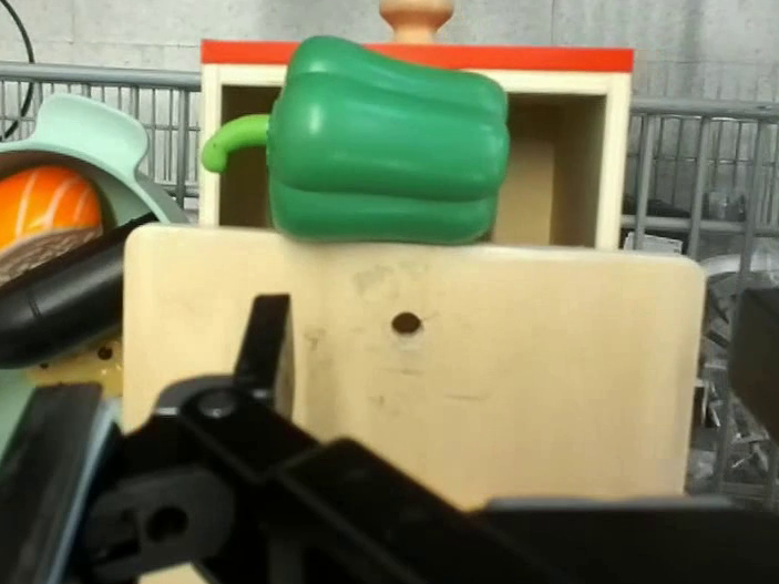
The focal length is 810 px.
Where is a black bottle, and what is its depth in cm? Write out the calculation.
Pixel: (49, 313)
Opposite edges: (10, 279), (49, 358)
Size in pixels = √((49 − 10)² + (358 − 279)²) = 88 px
Physical size ≈ 3.0 cm
Distance from the camera = focal length × physical size ÷ size in pixels = 810 × 3.0 ÷ 88 = 27.6 cm
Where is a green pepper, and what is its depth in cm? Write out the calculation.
Pixel: (385, 135)
Opposite edges: (239, 118), (500, 185)
Size in pixels = √((500 − 239)² + (185 − 118)²) = 269 px
Physical size ≈ 6.5 cm
Distance from the camera = focal length × physical size ÷ size in pixels = 810 × 6.5 ÷ 269 = 19.6 cm
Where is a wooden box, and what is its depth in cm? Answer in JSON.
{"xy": [566, 83], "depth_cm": 20.7}
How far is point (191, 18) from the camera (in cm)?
100.9
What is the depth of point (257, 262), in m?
0.209
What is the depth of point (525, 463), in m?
0.209
